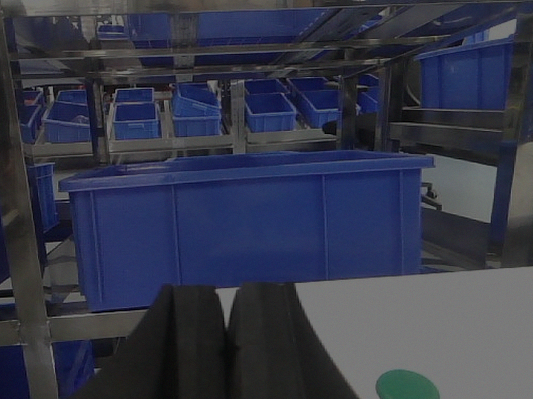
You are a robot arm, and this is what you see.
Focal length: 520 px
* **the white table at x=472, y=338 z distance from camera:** 50.6 centimetres
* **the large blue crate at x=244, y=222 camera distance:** 65.3 centimetres
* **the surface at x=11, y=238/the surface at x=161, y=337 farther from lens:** the surface at x=11, y=238
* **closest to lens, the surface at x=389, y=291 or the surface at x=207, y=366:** the surface at x=207, y=366
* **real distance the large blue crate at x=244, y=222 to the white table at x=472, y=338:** 28.1 centimetres
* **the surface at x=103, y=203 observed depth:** 61.9 centimetres
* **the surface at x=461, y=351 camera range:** 48.5 centimetres
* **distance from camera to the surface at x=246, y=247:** 66.0 centimetres
